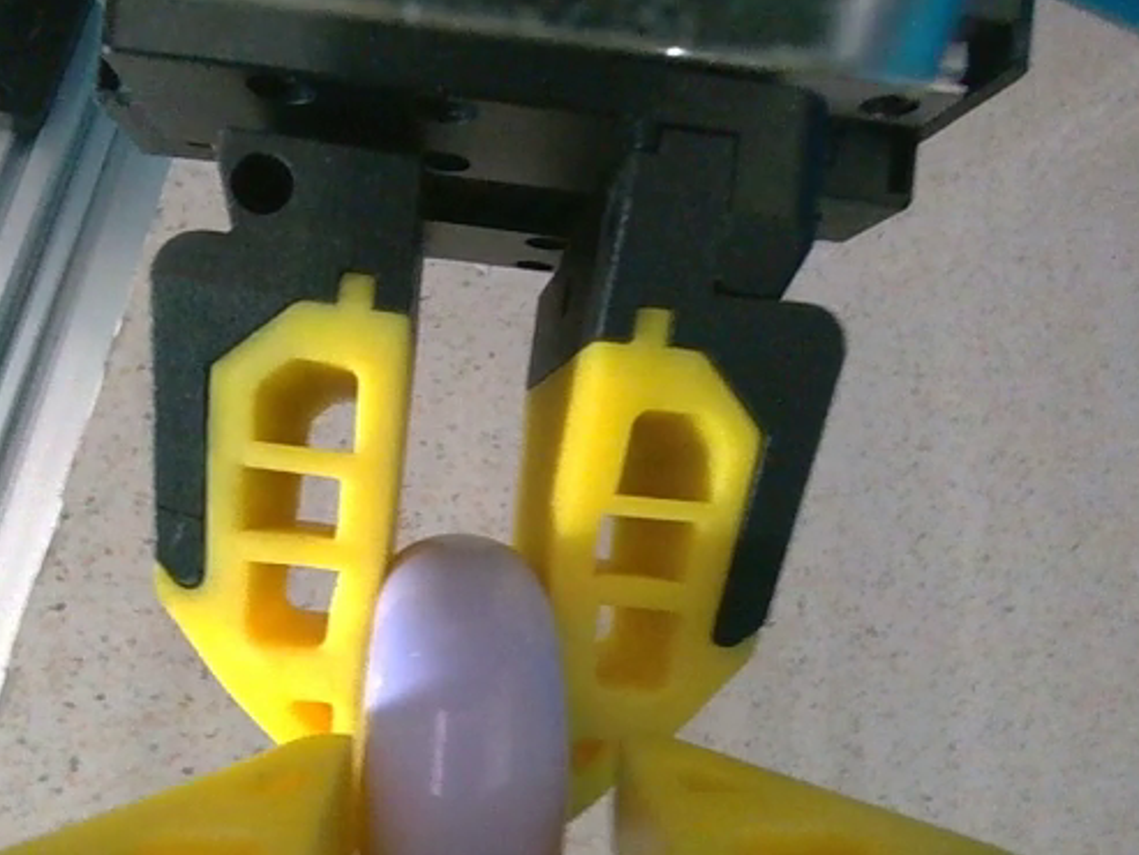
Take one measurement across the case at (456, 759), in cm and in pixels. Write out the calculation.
True span: about 1.9 cm
Endpoints: (361, 759), (567, 759)
Span in the image = 567 - 361 = 206 px
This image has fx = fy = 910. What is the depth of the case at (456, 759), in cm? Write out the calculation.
Distance from the camera = focal length * true span / span in the image = 910 * 1.9 / 206 = 8.4 cm
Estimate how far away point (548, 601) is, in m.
0.095
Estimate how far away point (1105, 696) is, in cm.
44.7
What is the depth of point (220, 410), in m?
0.092
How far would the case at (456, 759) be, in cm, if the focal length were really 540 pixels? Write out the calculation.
Distance from the camera = focal length * true span / span in the image = 540 * 1.9 / 206 = 5.0 cm
